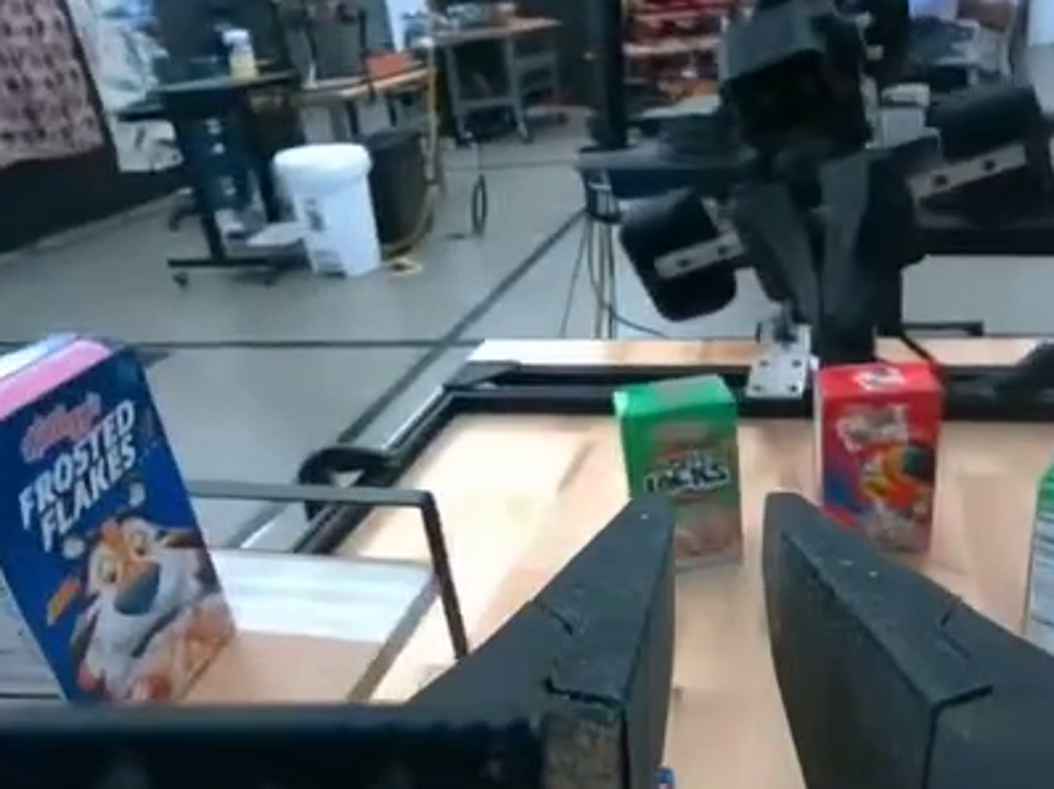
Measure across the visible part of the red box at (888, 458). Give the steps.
Actual size ≈ 7.2 cm
Edges: (819, 458), (936, 458)
Size in the image = 936 - 819 = 117 px
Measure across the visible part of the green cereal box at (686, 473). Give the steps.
Actual size ≈ 12.6 cm
Edges: (670, 379), (702, 562)
Size in the image = √((702 - 670)² + (562 - 379)²) = 186 px
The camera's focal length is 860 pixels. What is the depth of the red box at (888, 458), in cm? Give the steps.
Depth = focal length · actual size / size in the image = 860 · 7.2 / 117 = 52.9 cm
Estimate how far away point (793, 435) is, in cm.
72.6
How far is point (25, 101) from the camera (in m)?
4.844
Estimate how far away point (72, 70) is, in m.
5.033
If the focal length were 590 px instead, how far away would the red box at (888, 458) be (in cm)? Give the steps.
Depth = focal length · actual size / size in the image = 590 · 7.2 / 117 = 36.3 cm
